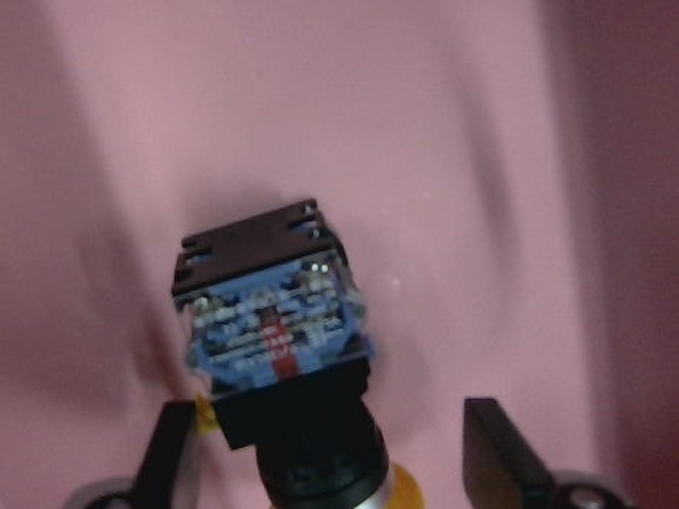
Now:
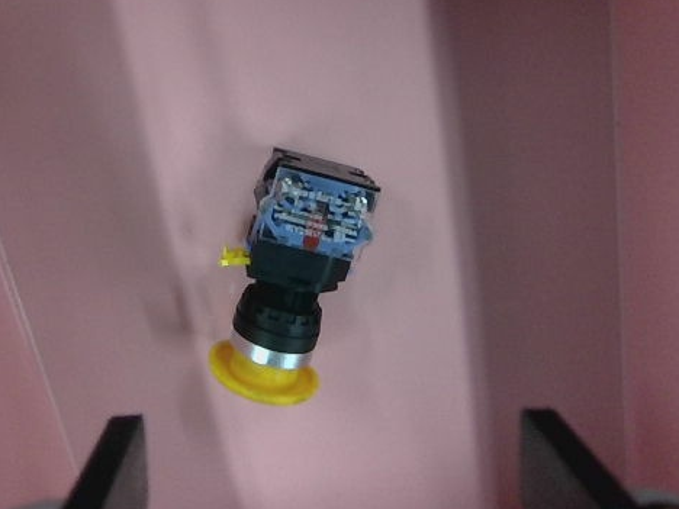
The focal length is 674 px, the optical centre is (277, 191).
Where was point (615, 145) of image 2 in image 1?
out of view
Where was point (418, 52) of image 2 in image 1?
[529, 14]
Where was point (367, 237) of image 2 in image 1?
moved
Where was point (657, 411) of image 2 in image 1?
out of view
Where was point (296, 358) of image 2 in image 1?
[369, 505]
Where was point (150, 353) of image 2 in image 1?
hidden
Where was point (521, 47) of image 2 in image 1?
out of view
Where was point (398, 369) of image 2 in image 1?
hidden
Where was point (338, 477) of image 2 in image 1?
out of view
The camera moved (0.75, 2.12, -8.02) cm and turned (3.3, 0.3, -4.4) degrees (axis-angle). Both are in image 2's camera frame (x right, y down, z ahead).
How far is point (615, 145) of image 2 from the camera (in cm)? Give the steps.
Same point in image 1: out of view, so can't triangulate
Depth: about 23.6 cm
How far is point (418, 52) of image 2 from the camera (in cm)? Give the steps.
Same point in image 1: (529, 14)
Lens distortion: small
Corrected for the turn = (529, 14) rotated by (-3.3, -0.3, 4.4) degrees = (533, 75)
Shift in x = 533 - 418 = 115 px
Pixels from centre = 533 - 277 = 256 px
Depth = (focal length * move right - pixels from centre * move ahead) / shift = (674 * 0.75 - 256 * (-8.02)) / 115 = (505.5 - (-2053.12)) / 115 = 2558.62 / 115 = 22.2 cm
